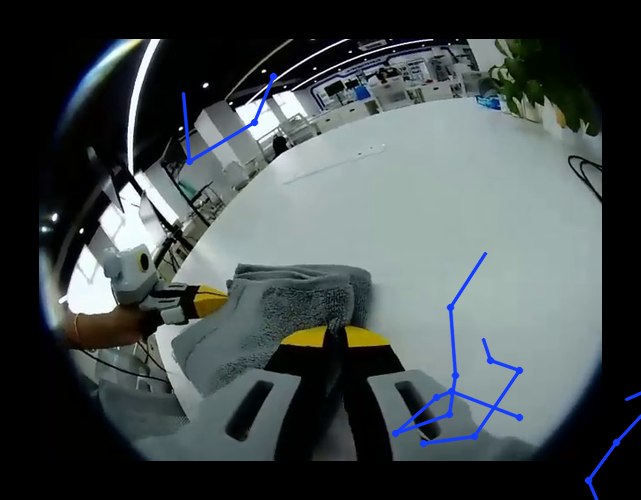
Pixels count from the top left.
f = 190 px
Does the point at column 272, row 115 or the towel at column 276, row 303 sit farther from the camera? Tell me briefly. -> That's the point at column 272, row 115.
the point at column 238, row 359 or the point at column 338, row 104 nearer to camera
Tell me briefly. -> I'd say the point at column 238, row 359.
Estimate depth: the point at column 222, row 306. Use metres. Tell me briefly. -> Approximately 0.19 m.
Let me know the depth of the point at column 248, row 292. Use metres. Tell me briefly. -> Roughly 0.18 m.
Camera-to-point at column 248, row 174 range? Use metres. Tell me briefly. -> It's 3.35 m away.
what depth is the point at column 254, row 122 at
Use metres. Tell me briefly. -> Around 4.46 m.
